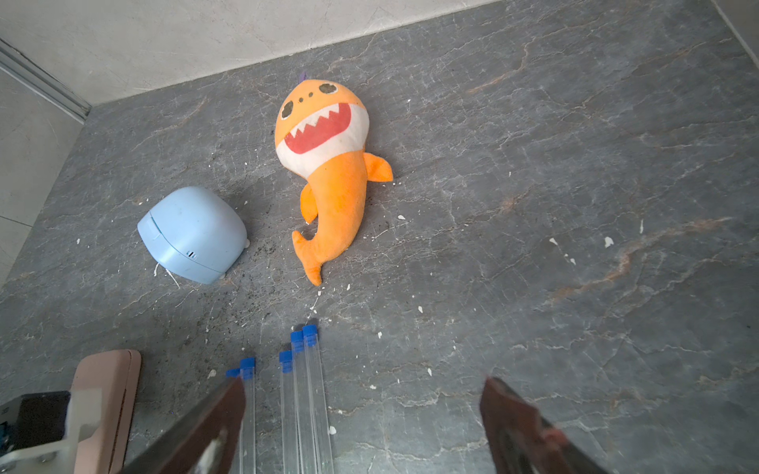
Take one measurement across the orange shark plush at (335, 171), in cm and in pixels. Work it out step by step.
Real size ≈ 18.4 cm
Edge pixels: (319, 80), (349, 245)
Size in the image = √((349 − 319)² + (245 − 80)²) = 168 px
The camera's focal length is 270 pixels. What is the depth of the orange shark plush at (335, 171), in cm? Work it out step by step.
Distance from the camera = focal length × real size / size in the image = 270 × 18.4 / 168 = 29.6 cm
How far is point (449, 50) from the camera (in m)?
0.40
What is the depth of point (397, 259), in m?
0.31
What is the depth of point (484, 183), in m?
0.32
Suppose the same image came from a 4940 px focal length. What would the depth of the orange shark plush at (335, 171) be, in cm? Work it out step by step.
Distance from the camera = focal length × real size / size in the image = 4940 × 18.4 / 168 = 541.0 cm
